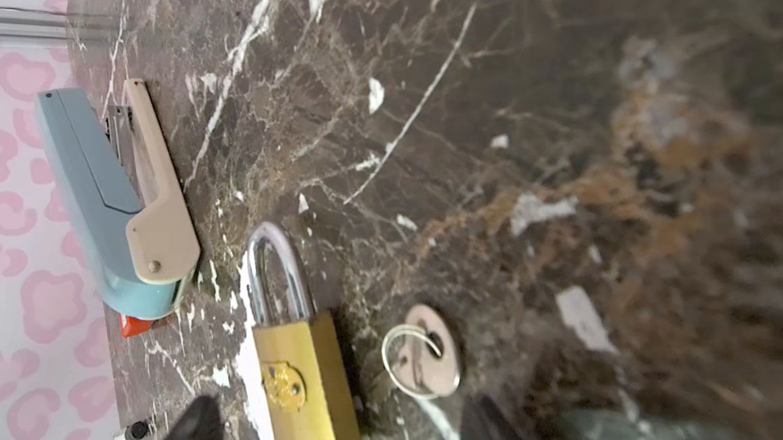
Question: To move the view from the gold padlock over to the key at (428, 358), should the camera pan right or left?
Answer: Right

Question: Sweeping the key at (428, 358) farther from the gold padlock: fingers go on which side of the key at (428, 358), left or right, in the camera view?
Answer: Left

